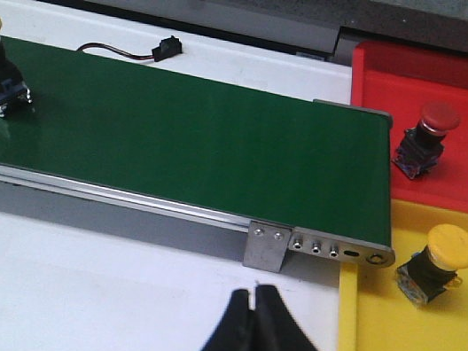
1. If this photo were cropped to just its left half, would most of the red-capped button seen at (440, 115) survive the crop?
no
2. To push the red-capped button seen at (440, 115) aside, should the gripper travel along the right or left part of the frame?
right
